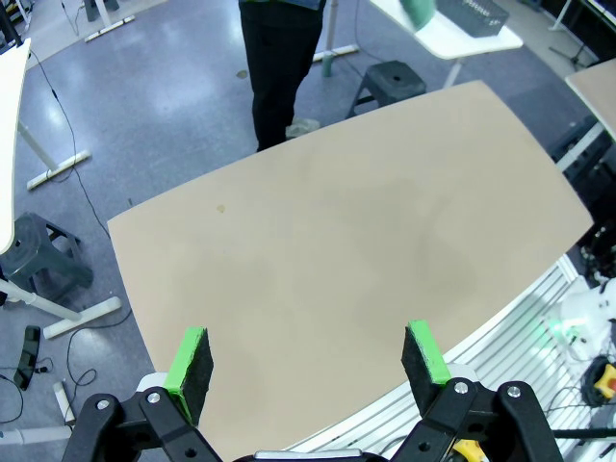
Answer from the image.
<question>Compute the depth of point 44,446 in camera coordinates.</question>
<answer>About 115.1 cm</answer>
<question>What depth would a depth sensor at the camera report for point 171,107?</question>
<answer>About 202.3 cm</answer>
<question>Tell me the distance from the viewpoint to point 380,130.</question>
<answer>About 86.6 cm</answer>
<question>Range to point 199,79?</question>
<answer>About 213.4 cm</answer>
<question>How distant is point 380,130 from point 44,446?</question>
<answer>About 202.1 cm</answer>
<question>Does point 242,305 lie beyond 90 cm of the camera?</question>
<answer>No</answer>
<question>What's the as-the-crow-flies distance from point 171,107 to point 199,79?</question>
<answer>About 29.7 cm</answer>
